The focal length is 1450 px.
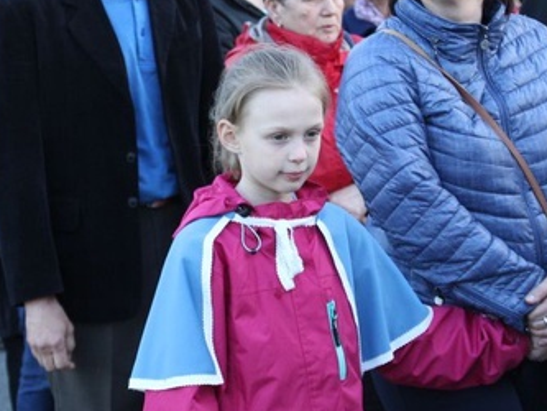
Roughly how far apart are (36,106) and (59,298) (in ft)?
1.78

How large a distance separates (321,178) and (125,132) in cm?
88

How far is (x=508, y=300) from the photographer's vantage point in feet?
11.4

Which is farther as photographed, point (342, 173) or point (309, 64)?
point (342, 173)

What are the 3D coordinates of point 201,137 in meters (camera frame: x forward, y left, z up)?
(4.28, 0.21, 0.20)

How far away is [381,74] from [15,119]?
1.05m

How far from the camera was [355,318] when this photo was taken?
338 cm

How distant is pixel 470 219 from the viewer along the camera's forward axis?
344 cm

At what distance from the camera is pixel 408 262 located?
3.57 m

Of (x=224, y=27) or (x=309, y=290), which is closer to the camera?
(x=309, y=290)

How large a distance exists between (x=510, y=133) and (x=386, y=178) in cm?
34

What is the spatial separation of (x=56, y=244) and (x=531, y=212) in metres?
1.31

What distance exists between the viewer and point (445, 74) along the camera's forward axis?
139 inches

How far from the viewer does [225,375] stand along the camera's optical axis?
327 centimetres

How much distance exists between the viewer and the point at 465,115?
3.49 metres

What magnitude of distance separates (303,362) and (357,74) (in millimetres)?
755

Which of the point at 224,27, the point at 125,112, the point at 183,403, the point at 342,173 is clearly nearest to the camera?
the point at 183,403

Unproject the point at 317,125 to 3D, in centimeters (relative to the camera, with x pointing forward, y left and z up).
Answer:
(339, -10, 19)

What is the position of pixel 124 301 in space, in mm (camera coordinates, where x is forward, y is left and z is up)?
(4024, 416, -267)

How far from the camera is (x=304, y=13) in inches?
190

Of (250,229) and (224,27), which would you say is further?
(224,27)

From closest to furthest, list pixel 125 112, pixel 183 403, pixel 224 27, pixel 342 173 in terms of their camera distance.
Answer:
pixel 183 403, pixel 125 112, pixel 342 173, pixel 224 27

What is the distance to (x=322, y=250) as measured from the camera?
3387 millimetres
